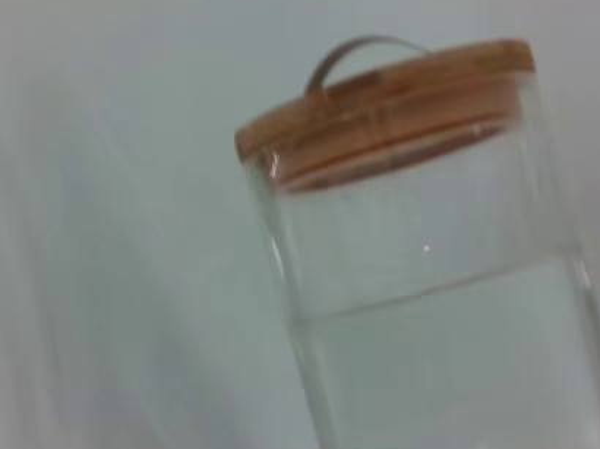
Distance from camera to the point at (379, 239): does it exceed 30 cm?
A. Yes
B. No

A. Yes

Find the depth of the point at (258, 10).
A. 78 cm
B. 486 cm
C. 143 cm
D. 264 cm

A. 78 cm

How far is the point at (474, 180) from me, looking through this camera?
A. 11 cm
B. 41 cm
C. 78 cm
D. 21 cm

B. 41 cm

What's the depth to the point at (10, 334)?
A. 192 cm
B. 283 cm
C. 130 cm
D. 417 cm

C. 130 cm

